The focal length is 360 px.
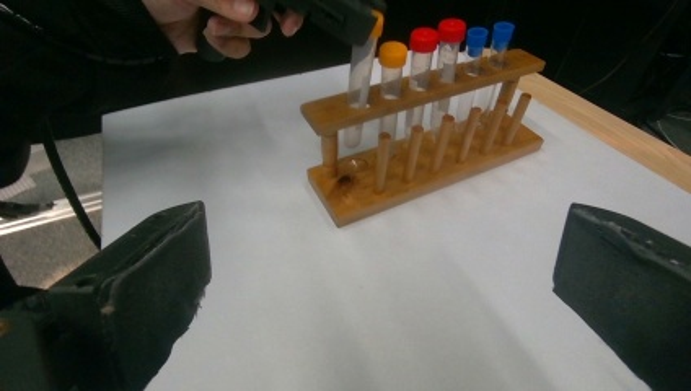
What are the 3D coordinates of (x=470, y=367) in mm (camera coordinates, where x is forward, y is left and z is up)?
(223, -79, -109)

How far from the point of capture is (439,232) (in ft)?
0.985

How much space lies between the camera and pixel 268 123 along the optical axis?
0.418 m

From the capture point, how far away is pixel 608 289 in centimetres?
7.2

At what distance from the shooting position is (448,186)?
33.9cm

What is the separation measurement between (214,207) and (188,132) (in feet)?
0.435

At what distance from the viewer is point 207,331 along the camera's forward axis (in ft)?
0.786

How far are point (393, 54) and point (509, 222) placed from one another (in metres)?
0.173

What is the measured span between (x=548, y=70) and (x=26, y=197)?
200.2 centimetres

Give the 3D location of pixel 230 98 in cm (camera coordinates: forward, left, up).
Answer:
(45.6, 14.7, 12.4)

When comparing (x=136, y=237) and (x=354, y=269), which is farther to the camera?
(x=354, y=269)

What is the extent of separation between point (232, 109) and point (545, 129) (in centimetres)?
37.2

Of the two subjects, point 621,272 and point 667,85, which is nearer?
point 621,272

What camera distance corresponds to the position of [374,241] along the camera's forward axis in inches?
11.54

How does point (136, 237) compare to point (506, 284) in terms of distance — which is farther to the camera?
point (506, 284)

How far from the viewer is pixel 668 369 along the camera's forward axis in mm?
62

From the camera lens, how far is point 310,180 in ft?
1.093
